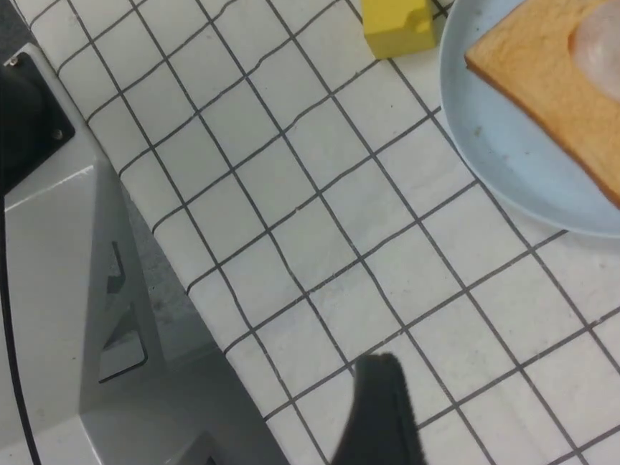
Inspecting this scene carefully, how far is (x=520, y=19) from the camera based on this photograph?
0.37m

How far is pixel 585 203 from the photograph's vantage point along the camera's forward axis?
0.36m

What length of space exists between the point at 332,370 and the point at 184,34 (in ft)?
0.85

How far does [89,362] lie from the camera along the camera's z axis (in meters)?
0.46

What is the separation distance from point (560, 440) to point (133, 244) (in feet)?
1.05

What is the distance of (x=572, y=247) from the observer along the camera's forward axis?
36.2 cm

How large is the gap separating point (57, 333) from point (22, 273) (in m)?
0.06

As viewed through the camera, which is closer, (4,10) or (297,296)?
(297,296)

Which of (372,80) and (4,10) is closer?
(372,80)

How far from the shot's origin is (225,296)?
1.382ft

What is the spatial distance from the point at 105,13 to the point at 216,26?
9.7 cm

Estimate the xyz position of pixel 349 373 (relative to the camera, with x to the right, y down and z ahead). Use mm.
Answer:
(24, 84, 388)

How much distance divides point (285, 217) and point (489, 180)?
0.416 ft

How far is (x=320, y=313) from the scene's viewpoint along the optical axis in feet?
1.31

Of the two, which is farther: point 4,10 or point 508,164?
point 4,10

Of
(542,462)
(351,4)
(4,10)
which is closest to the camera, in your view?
(542,462)

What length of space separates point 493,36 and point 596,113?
0.233 ft

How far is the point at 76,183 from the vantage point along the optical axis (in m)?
0.47

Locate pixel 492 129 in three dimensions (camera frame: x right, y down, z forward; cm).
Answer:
(10.5, -5.9, 38.3)

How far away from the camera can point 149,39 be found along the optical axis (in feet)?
1.56

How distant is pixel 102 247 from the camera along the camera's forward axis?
0.47 meters

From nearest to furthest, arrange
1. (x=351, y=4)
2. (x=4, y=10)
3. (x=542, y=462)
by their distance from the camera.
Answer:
(x=542, y=462)
(x=351, y=4)
(x=4, y=10)

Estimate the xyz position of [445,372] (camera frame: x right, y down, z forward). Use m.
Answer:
(0.076, 0.079, 0.371)
